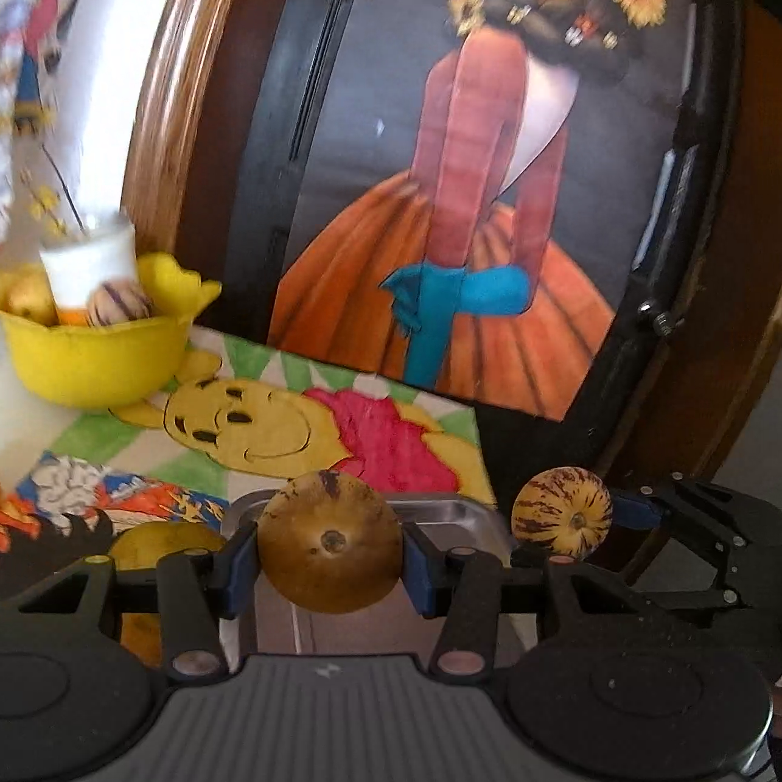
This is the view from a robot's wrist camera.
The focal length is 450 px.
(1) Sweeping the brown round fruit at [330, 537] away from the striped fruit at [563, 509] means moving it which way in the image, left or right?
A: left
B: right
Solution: A
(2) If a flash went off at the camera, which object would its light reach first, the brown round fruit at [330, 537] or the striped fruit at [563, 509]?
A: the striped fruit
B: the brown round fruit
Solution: B
